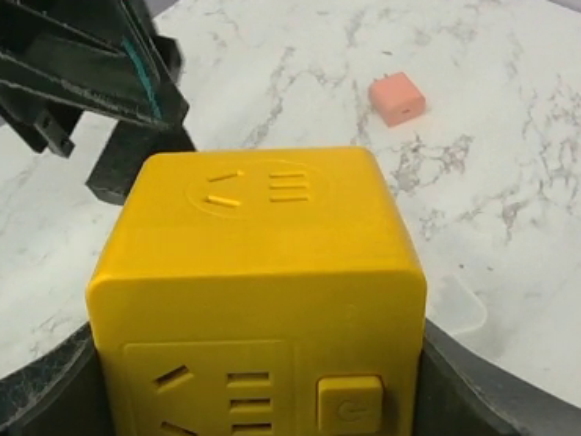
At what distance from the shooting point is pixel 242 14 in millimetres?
769

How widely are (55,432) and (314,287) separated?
4.6 cm

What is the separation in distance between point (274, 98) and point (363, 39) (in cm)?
12.9

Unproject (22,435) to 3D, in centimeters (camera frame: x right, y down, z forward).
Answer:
(-3.4, 2.7, 7.5)

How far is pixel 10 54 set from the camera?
0.221 meters

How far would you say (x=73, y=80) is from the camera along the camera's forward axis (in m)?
0.227

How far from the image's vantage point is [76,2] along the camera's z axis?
0.240 m

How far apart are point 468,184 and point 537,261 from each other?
97mm

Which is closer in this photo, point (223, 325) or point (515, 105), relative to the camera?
point (223, 325)

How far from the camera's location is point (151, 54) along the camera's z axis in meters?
0.230

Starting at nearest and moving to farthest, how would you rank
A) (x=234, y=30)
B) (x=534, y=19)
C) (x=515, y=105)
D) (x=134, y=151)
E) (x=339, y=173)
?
(x=339, y=173) < (x=134, y=151) < (x=515, y=105) < (x=534, y=19) < (x=234, y=30)

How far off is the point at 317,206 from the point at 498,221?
45.2 centimetres

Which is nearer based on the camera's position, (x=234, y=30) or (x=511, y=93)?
(x=511, y=93)

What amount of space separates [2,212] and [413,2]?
52.2cm

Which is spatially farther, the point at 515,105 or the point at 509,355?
the point at 515,105

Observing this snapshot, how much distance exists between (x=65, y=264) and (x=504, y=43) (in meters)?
0.513

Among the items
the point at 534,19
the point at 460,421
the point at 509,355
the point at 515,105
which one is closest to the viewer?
the point at 460,421

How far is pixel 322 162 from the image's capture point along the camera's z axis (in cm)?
14.8

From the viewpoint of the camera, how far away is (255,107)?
670 millimetres

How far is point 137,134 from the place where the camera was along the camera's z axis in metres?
0.323

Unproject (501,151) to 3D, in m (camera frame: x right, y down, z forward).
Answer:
(0.199, -0.063, 0.588)

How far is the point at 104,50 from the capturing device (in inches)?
9.11

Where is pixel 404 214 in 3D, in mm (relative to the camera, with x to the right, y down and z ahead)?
(103, -3, 561)
